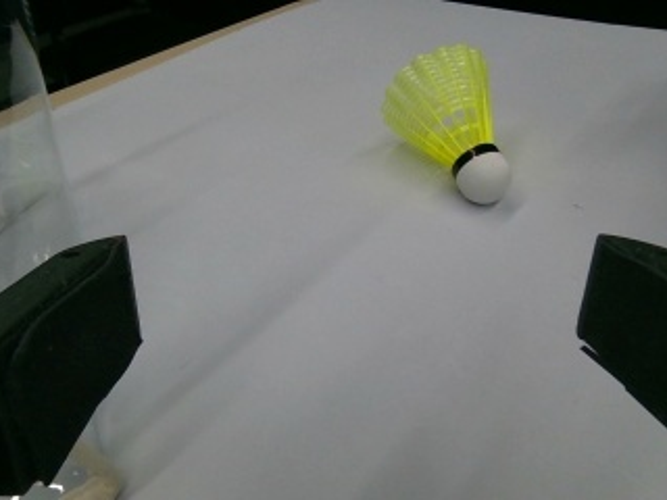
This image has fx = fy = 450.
**If you measured straight from the shuttlecock at pixel <453, 119> to point <169, 380> with a ruler, what would you get?
(A) 4.5 centimetres
(B) 9.1 centimetres
(C) 18.4 centimetres
(D) 37.1 centimetres**
C

**How far away from the viewer does point <46, 209> sit?
(A) 15.4 centimetres
(B) 9.2 centimetres
(C) 25.7 centimetres**
C

**please estimate depth for point <480, 119>
(A) 23.7 centimetres
(B) 41.5 centimetres**
A

**quick q: the shuttlecock at pixel <453, 119> under 20 centimetres from the cam?
(A) No
(B) Yes**
A

**Give me the depth of point <401, 159>.
(A) 43.2 centimetres
(B) 27.5 centimetres**
B

